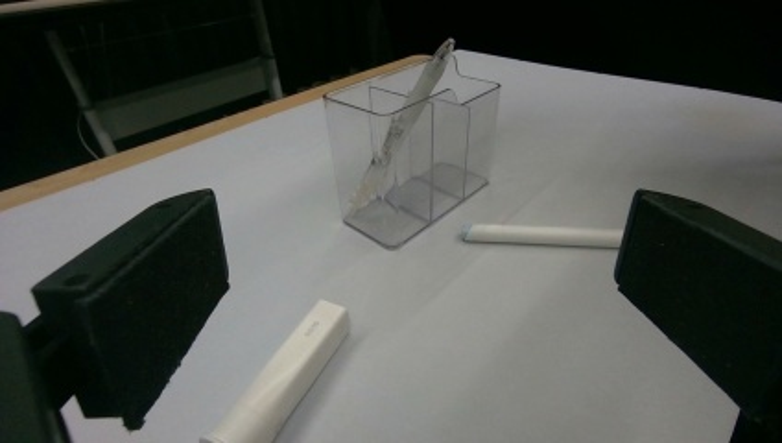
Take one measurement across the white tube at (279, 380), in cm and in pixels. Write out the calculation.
Actual span ≈ 2.2 cm
Edges: (264, 368), (299, 398)
Span in pixels = sqrt((299 - 264)^2 + (398 - 368)^2) = 46 px
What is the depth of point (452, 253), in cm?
28.4
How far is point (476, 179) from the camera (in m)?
0.336
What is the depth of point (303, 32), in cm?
187.3
